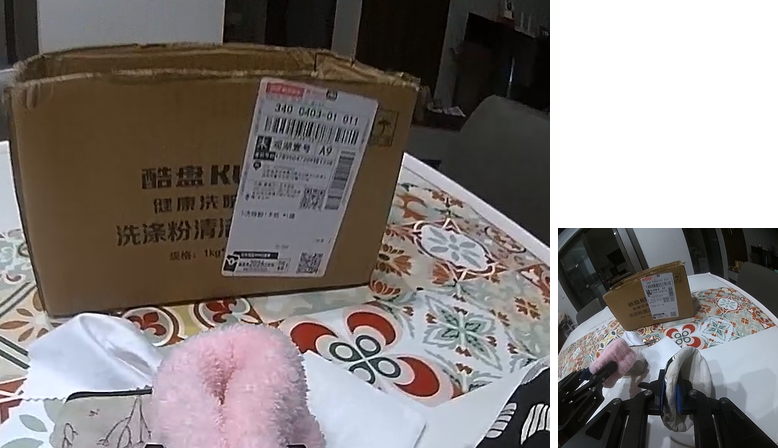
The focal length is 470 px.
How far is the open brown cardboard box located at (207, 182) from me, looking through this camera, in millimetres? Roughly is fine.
256
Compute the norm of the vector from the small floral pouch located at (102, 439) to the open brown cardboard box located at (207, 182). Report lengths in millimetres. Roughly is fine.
146
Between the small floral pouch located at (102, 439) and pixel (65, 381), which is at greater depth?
pixel (65, 381)
